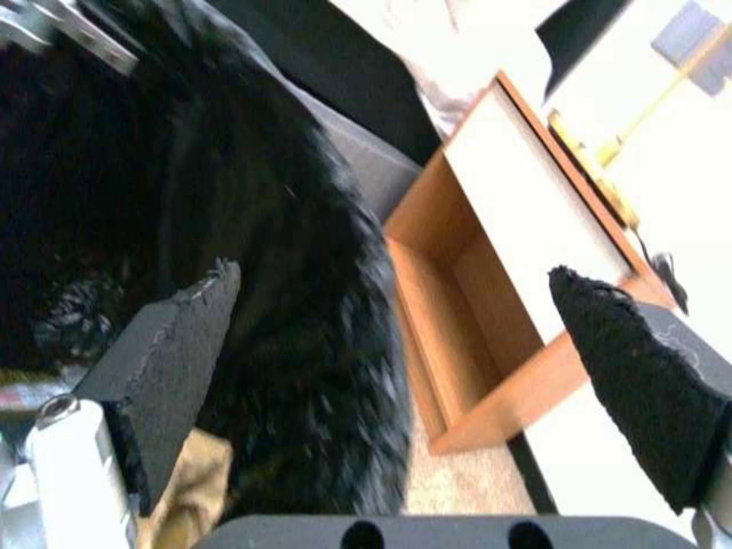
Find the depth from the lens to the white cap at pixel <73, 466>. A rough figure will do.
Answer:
58 mm.
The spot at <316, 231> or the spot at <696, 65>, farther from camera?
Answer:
The spot at <696, 65>.
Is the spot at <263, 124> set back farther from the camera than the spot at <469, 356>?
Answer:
Nope.
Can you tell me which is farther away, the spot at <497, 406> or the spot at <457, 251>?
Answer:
The spot at <457, 251>.
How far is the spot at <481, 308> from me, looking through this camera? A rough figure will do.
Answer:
1031 mm.
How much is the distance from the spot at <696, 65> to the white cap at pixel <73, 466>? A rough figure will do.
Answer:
1088 mm.
